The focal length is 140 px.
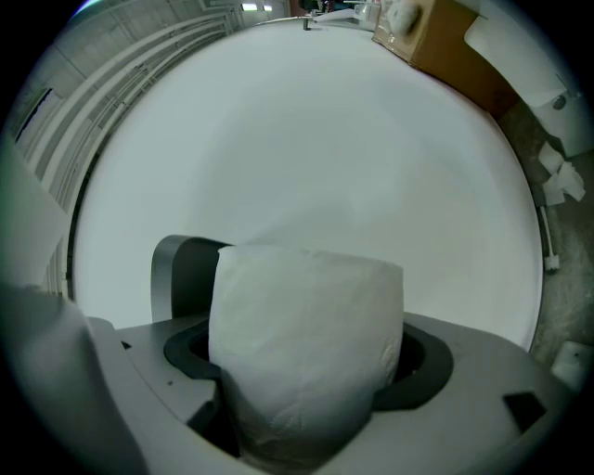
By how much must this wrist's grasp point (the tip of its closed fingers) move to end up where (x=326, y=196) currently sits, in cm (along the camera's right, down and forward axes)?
(3.6, -9.7, 3.7)

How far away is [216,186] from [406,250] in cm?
23.4

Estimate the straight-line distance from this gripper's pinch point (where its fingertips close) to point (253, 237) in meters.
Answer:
0.076

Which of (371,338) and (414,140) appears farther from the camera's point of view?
(414,140)

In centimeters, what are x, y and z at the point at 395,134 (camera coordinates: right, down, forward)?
(13.7, -14.6, 14.7)

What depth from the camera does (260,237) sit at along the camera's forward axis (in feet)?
0.469

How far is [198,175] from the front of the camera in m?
0.160

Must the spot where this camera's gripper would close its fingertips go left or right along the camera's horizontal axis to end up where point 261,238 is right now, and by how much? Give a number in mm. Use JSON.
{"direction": "left", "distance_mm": 32}

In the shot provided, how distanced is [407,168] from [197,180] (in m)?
0.276

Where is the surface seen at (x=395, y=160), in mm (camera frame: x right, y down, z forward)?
(122, -96, 142)

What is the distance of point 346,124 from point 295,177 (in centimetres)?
11.0

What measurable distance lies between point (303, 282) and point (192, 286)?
0.067 meters

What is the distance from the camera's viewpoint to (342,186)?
143mm

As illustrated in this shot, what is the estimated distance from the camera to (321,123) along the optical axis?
0.513 feet

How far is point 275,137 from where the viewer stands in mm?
158

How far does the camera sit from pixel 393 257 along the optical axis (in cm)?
13.1

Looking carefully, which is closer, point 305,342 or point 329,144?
point 305,342

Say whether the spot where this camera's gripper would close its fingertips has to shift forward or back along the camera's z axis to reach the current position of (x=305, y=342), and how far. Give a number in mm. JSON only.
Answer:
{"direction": "back", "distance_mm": 55}

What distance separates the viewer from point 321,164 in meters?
0.148

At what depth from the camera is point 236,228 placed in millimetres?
146

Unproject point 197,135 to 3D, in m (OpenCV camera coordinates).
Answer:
(-0.169, -0.170, 0.173)

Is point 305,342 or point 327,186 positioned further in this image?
point 327,186

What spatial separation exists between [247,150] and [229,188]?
0.186ft

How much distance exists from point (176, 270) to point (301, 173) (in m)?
0.142

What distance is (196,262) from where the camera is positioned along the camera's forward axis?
0.295 ft
